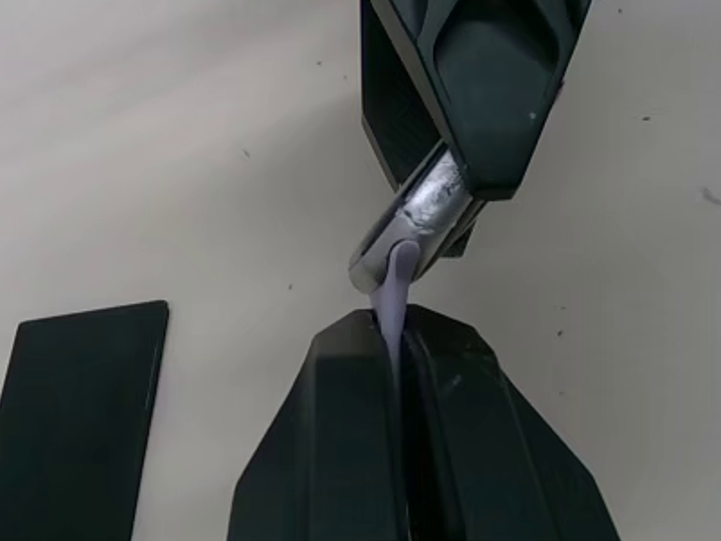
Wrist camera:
Q1. How do the pale lavender strap seen at (x=394, y=313) and the spot at pixel (x=115, y=137) compare, which is closer to the camera?
A1. The pale lavender strap seen at (x=394, y=313)

Q2. Who's closer to the camera, the spot at pixel (x=389, y=360) or the spot at pixel (x=169, y=259)?
A2. The spot at pixel (x=389, y=360)

Q3. In this image, which is closer: the spot at pixel (x=488, y=187) or the spot at pixel (x=254, y=205)?
A3. The spot at pixel (x=488, y=187)

Q4. Distance, the pale lavender strap seen at (x=394, y=313) to the spot at pixel (x=132, y=320)? [m]
A4. 0.140 m

Q5. Based on this photo, what's the distance between the spot at pixel (x=182, y=435) and the spot at pixel (x=115, y=137)? [m]
A5. 0.119 m

